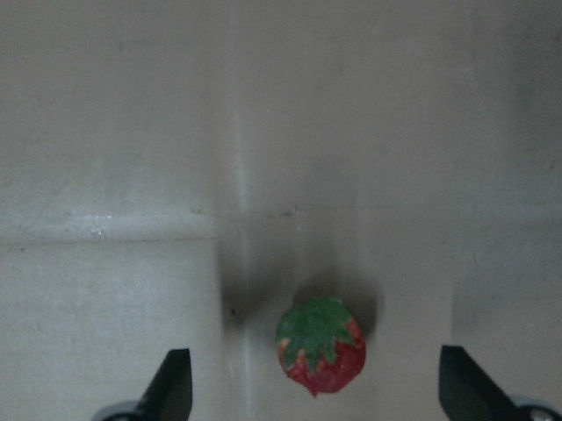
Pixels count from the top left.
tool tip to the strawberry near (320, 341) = 2.5 cm.
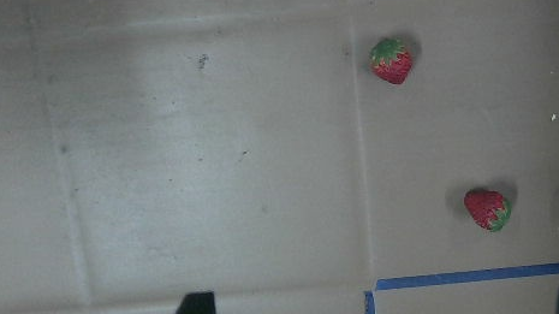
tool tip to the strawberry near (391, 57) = 28.6 cm.
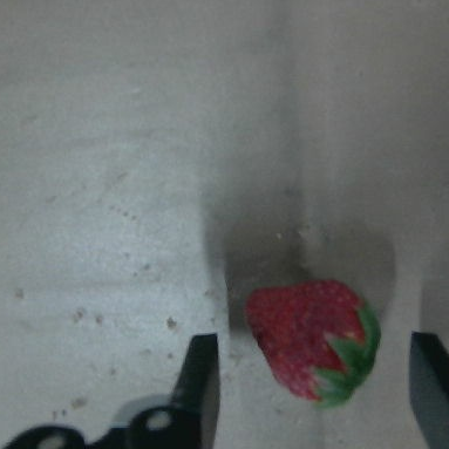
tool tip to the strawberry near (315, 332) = 1.9 cm.
